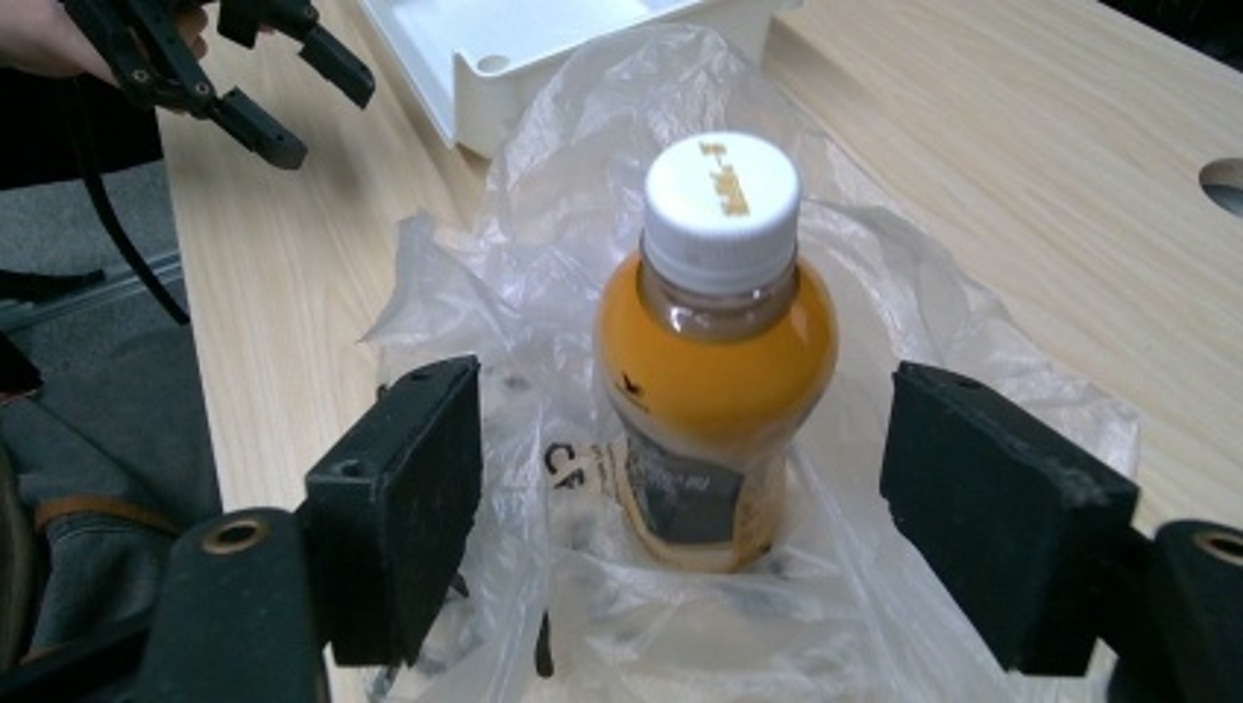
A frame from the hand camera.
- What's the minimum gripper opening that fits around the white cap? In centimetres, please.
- That'd be about 2.7 cm.
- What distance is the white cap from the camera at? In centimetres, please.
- About 12.1 cm.
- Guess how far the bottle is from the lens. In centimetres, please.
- Estimated at 13.1 cm.
